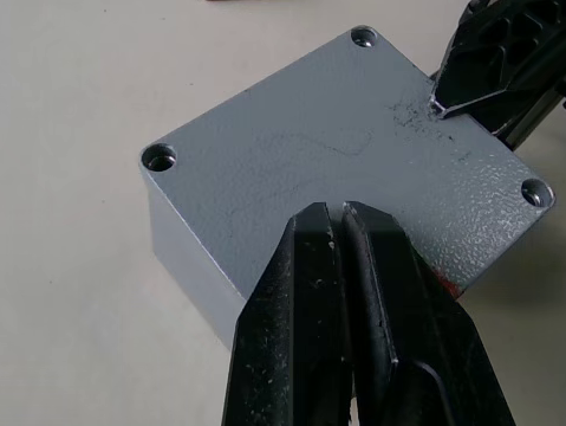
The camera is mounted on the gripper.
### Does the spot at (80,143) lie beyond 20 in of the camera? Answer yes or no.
no

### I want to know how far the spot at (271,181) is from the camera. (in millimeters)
109 mm

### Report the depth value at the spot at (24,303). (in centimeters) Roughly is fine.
14 cm

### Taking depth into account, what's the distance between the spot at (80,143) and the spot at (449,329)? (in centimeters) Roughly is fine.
14 cm

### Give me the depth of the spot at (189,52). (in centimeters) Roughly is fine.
20 cm

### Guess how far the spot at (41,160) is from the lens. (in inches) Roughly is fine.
6 in

